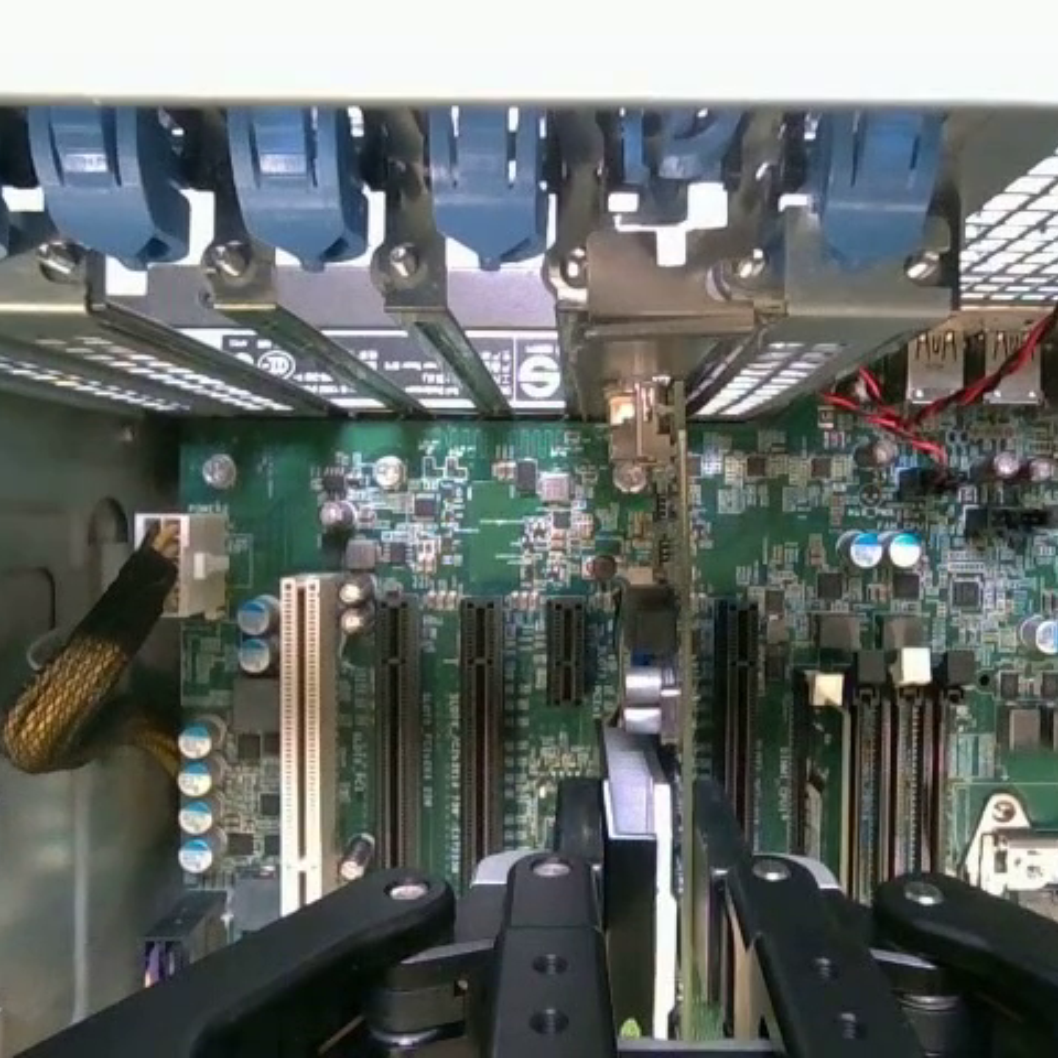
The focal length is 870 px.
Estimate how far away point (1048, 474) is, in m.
0.204
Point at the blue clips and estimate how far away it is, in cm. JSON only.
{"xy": [490, 177], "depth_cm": 8.9}
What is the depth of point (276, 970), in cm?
8.4
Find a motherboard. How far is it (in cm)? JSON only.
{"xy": [975, 552], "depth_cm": 21.2}
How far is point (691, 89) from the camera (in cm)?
6.0
